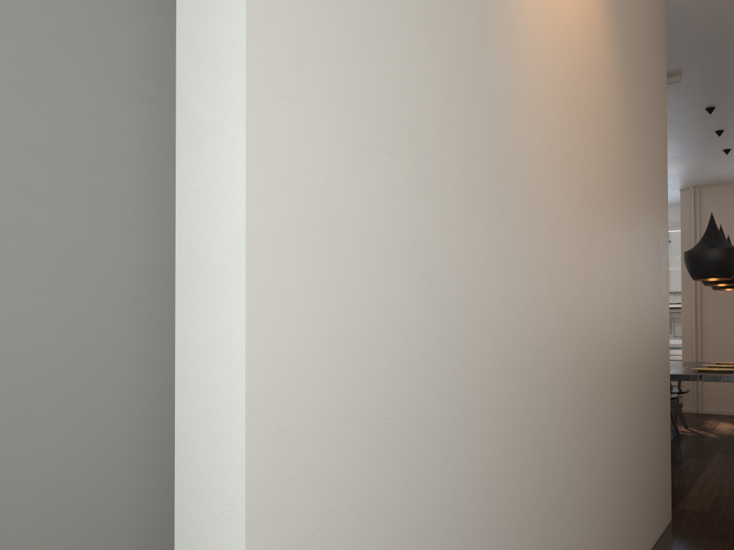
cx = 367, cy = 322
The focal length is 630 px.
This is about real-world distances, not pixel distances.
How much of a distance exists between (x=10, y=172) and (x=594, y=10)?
1.91 meters

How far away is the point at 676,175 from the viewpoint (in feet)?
23.8

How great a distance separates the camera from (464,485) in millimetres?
1297

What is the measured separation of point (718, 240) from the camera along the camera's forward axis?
4.96 metres

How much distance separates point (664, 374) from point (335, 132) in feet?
9.15

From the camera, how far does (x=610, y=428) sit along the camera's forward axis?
7.52ft

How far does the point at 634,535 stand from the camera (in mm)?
2589

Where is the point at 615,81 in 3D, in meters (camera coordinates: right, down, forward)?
(0.95, -0.92, 2.42)

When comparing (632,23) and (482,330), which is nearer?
(482,330)

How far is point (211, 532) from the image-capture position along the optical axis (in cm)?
82

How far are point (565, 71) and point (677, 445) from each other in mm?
4583

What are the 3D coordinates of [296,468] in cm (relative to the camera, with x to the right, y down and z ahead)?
(-10, 20, 87)

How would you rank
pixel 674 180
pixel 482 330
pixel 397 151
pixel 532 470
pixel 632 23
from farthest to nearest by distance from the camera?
pixel 674 180 > pixel 632 23 > pixel 532 470 > pixel 482 330 > pixel 397 151

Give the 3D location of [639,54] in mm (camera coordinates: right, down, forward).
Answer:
(1207, -1186, 2804)

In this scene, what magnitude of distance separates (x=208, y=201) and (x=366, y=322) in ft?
1.04

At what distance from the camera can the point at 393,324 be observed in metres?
1.08

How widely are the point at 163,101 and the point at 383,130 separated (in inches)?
44.1

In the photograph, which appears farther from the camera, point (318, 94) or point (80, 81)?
point (80, 81)

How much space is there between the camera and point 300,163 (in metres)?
0.88

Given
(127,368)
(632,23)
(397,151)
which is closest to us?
(397,151)

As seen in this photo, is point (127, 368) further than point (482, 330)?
Yes

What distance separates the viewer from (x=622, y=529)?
2.43 meters

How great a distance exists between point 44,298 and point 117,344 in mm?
240
